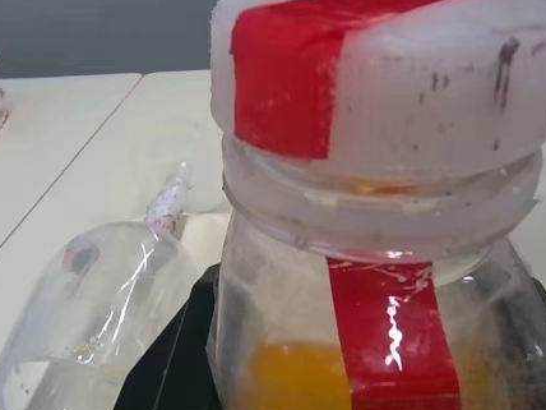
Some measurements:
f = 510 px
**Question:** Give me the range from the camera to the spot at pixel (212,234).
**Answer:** ~12.8 inches.

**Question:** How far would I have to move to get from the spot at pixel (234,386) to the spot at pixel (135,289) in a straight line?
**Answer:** ~6.5 inches.

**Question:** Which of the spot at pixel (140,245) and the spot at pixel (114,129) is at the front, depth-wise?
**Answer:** The spot at pixel (140,245).

